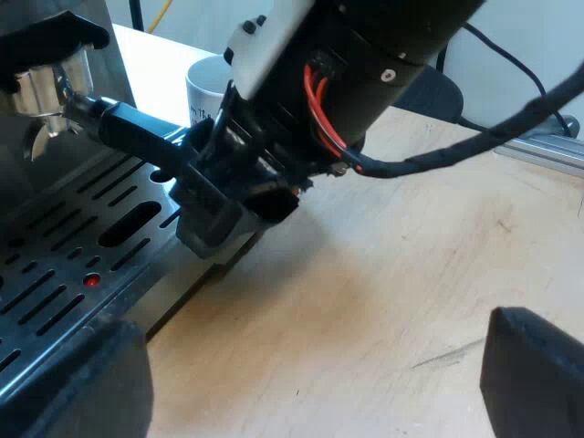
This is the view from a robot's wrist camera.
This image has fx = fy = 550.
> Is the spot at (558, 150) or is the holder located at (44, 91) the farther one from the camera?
The spot at (558, 150).
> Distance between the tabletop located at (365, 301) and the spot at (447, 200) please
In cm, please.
16.0 centimeters.
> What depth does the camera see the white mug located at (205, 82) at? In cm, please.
52.6 centimeters.
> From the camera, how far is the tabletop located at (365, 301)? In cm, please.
43.3 centimeters.
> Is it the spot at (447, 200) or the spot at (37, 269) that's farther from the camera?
The spot at (447, 200).
